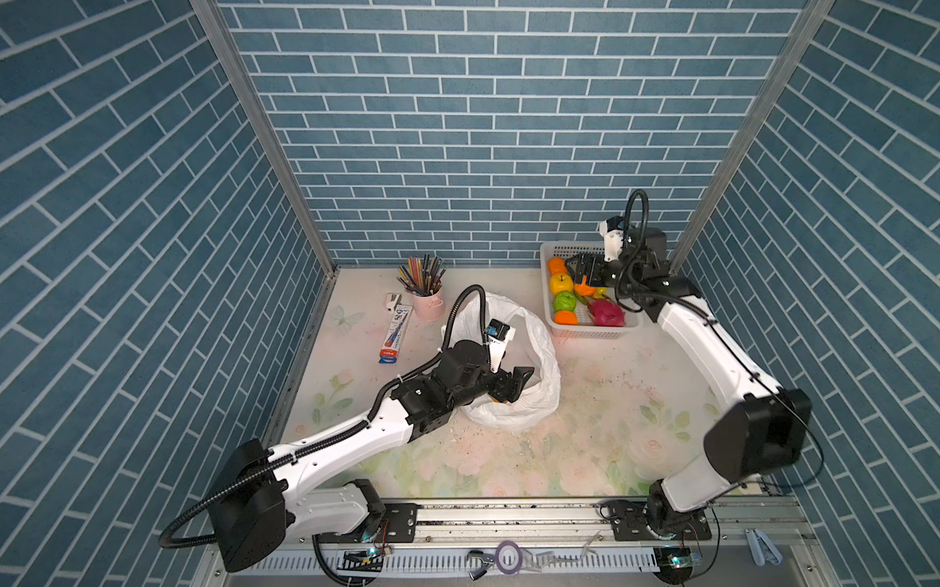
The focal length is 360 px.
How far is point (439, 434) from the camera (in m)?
0.875
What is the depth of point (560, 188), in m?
1.041
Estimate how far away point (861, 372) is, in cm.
64.1
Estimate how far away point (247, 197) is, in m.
0.856
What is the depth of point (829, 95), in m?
0.698
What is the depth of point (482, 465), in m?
0.832
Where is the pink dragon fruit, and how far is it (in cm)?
(604, 312), 102.2 cm
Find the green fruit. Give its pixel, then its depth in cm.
(565, 300), 106.1 cm
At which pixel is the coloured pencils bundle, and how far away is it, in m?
(415, 274), 1.030 m
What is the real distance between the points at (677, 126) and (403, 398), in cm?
91.9
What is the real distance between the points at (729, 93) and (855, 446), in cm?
78.5
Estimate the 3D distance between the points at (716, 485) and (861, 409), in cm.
35.5
